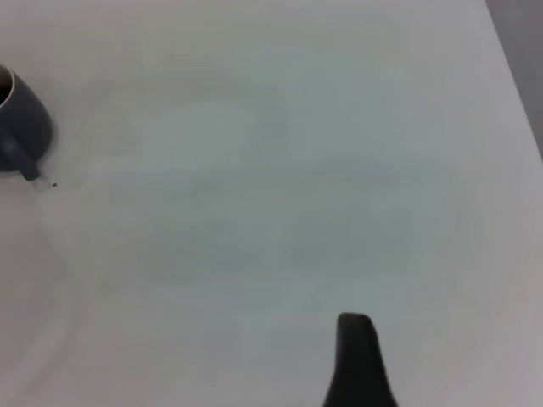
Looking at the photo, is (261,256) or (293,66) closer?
(261,256)

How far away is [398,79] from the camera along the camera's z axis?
614 millimetres

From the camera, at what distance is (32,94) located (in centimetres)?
54.5

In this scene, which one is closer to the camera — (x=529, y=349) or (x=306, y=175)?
(x=529, y=349)

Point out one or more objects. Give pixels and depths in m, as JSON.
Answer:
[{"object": "cup", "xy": [21, 127], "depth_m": 0.523}]

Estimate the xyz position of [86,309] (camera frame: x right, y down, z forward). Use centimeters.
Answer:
(-16.6, 9.4, 47.9)

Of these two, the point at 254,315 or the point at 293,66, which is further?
the point at 293,66

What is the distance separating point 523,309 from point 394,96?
270mm

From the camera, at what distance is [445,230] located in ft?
1.691

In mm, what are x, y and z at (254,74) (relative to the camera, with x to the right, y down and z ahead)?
(-15, -161, 622)

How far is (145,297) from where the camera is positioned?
485 millimetres

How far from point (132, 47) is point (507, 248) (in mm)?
486

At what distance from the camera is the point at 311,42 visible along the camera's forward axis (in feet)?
2.116

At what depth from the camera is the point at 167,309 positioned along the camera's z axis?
18.83 inches

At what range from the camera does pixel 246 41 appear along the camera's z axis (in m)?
0.648

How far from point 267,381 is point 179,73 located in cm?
37.5

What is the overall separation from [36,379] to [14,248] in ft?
0.443

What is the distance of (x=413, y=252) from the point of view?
0.504 meters
